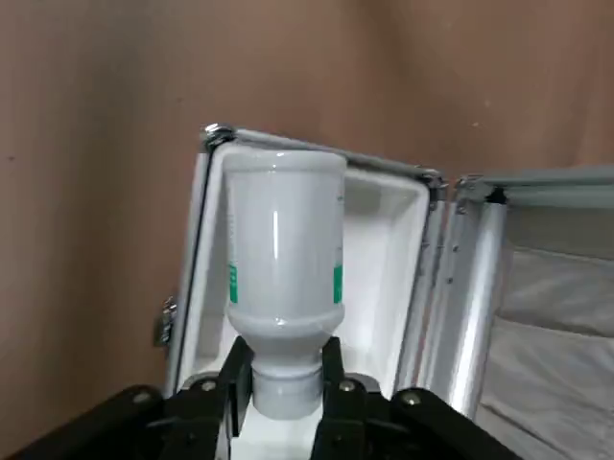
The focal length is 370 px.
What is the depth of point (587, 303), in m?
0.187
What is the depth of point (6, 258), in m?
0.299
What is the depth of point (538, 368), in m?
0.204
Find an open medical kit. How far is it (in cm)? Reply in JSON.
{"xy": [385, 260], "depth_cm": 28.1}
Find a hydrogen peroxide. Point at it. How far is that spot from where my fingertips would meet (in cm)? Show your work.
Where the fingertips would meet: pixel (288, 355), depth ≈ 15.6 cm
Hydrogen peroxide: pixel (284, 249), depth ≈ 12.4 cm
Ahead = object depth − fingertip depth = 12.4 − 15.6 = -3.2 cm
Right of the fingertips ≈ 0.0 cm
Down from the fingertips ≈ -4.6 cm
Distance = √(ahead² + right² + down²) = √((-3.2)² + 0.0² + (-4.6)²) = 5.6 cm
